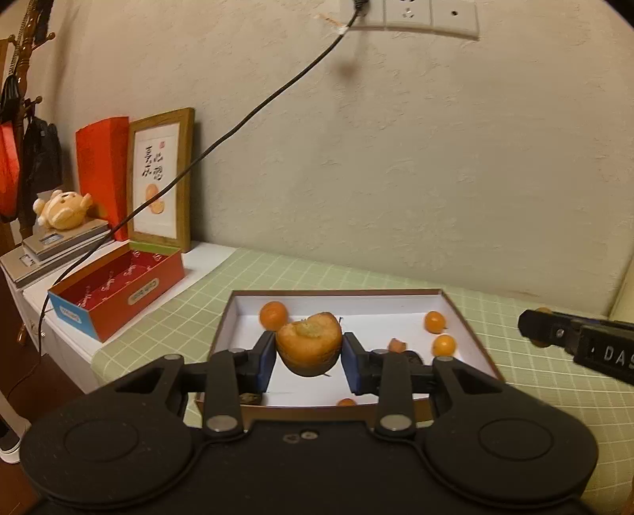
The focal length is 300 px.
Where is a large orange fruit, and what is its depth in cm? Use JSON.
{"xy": [309, 340], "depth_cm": 14.3}
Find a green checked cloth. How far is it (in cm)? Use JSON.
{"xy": [551, 380], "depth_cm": 29.8}
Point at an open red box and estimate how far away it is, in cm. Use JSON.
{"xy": [118, 292], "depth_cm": 39.3}
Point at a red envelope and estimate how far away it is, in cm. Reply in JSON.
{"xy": [102, 170], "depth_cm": 66.6}
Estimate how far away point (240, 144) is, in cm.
60.4
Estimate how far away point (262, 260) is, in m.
0.617
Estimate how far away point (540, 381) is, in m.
0.301
